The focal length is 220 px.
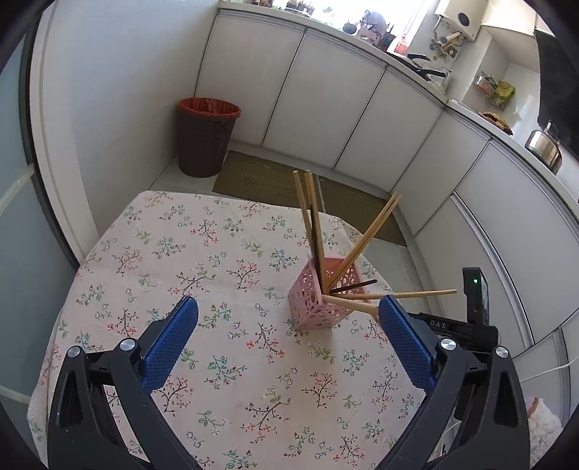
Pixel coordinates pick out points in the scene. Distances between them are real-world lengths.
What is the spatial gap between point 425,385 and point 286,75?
1066mm

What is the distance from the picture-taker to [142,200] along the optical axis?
373mm

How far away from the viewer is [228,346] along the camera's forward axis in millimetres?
267

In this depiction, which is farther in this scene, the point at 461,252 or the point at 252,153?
the point at 252,153

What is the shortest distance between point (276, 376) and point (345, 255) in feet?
0.94

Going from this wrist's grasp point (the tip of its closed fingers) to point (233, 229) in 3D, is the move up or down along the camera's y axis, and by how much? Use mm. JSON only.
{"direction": "up", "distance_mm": 47}

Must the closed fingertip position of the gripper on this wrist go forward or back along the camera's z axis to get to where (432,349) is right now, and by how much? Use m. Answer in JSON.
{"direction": "back", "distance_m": 0.066}

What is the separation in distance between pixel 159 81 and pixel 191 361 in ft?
2.49

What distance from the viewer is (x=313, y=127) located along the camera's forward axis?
0.99 meters

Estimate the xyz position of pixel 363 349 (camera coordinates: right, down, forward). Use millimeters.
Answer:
(124, 190, 327)

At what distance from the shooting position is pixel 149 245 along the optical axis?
1.056 ft

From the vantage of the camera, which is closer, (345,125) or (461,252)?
(461,252)

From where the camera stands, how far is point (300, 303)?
1.007 ft

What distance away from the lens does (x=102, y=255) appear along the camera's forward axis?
0.886 feet

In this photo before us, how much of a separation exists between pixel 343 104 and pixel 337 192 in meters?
0.47

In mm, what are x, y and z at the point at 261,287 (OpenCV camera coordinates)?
(-44, 81, 351)

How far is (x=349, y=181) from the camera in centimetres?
123.9

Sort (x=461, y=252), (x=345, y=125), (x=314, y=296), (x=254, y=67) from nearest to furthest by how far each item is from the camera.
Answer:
(x=314, y=296), (x=461, y=252), (x=254, y=67), (x=345, y=125)

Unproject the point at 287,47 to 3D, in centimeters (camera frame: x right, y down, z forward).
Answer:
(-0.8, -80.4, 69.7)

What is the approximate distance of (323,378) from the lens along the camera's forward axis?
0.28 m

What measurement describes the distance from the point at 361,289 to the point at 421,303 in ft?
2.51

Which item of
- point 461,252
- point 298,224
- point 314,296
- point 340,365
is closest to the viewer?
point 314,296

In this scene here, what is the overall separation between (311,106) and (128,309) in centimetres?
102.7

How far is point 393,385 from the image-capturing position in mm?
290

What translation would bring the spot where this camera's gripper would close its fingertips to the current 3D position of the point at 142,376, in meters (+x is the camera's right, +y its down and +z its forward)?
(-0.053, 0.015, -0.075)

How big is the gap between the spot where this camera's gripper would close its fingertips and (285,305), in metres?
0.23
